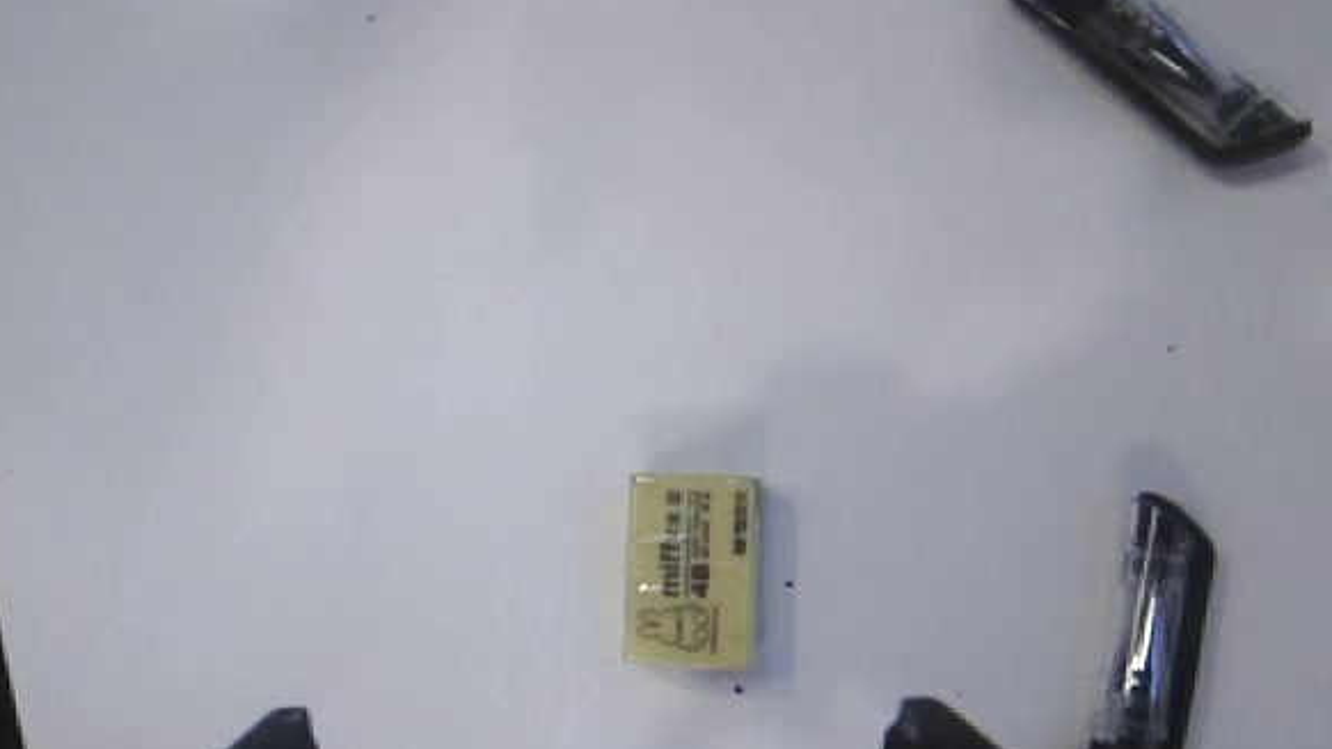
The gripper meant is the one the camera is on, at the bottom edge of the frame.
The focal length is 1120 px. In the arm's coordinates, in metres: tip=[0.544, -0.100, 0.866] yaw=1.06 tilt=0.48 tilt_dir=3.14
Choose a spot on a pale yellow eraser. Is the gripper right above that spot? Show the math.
Pale yellow eraser: at (696, 576)
Going straight down, the gripper lands at: (686, 648)
Gap right in the picture: about 0.002 m
Gap up in the picture: about 0.013 m
Picture right, in the arm's axes = (cos(yaw), sin(yaw)) = (cos(1.06), sin(1.06)) = (0.489, 0.872)
Picture up, in the arm's axes = (-sin(yaw), cos(yaw)) = (-0.872, 0.489)
Move = gap right * picture right + gap up * picture up = 0.002 * (0.489, 0.872) + 0.013 * (-0.872, 0.489) = (-0.010, 0.008) m
New position = tip + move = (0.544, -0.100) + (-0.010, 0.008) = (0.534, -0.092) m
Distance to move = sqrt((-0.010)^2 + 0.008^2) = 0.013 m
Lined up (within 0.02 m)? 0.013 < 0.02, so yes
